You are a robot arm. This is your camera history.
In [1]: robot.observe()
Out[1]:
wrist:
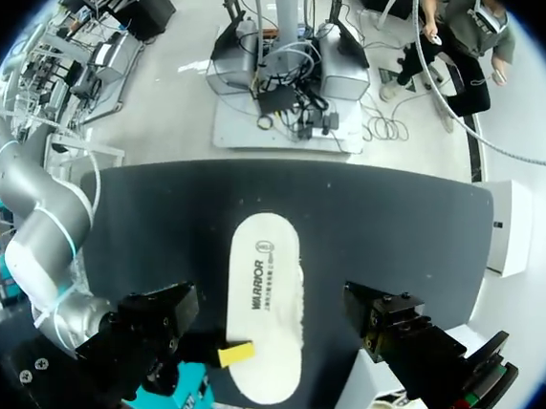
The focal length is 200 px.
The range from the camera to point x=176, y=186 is 36.4 cm.
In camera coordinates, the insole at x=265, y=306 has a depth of 18.2 cm.
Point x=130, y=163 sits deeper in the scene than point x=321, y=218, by 82.7 cm.
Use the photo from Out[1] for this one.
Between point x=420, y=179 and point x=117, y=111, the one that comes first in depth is point x=420, y=179.
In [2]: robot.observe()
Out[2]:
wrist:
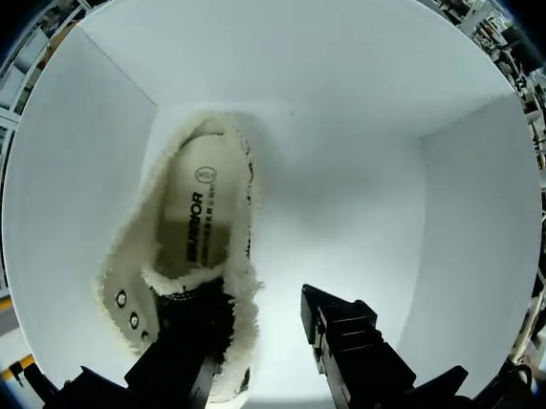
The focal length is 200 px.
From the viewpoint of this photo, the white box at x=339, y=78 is 11.9 cm away.
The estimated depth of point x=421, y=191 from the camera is 17.2 cm.
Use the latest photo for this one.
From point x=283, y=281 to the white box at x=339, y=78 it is 16.5 cm.
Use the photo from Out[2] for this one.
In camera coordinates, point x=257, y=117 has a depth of 16.7 cm.
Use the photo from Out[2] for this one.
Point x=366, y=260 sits 16.7 cm from the camera.
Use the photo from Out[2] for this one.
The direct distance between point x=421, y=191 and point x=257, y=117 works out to 18.2 cm.
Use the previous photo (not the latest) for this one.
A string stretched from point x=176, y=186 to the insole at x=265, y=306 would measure 29.1 cm.
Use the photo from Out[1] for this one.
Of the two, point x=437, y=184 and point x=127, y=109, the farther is point x=127, y=109.
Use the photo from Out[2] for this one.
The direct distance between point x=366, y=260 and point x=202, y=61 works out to 21.0 cm.
